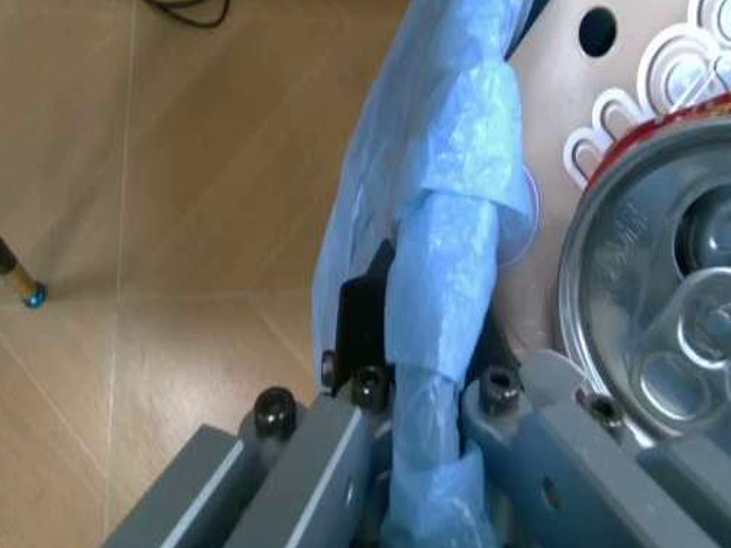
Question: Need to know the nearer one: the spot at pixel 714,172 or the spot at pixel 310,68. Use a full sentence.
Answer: Depth-wise, of the spot at pixel 714,172 and the spot at pixel 310,68, the nearer is the spot at pixel 714,172.

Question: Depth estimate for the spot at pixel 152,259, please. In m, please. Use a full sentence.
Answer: Measured from the camera, the spot at pixel 152,259 is 0.741 metres away.

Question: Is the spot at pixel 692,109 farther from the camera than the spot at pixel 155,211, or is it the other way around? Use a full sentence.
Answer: Of the spot at pixel 692,109 and the spot at pixel 155,211, the more distant from the viewpoint is the spot at pixel 155,211.

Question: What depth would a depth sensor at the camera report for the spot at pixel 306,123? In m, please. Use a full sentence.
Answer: The distance from the camera to the spot at pixel 306,123 is 0.825 metres.

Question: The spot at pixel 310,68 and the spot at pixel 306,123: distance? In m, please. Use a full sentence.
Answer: In the real scene, the spot at pixel 310,68 and the spot at pixel 306,123 are separated by 0.083 metres, point to point.

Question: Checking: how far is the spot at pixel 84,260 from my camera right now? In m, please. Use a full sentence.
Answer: From where the picture was taken, the spot at pixel 84,260 is about 0.726 metres away.

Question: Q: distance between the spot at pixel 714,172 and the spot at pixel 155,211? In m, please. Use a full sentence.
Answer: A straight line from the spot at pixel 714,172 to the spot at pixel 155,211 would be 0.771 metres long.

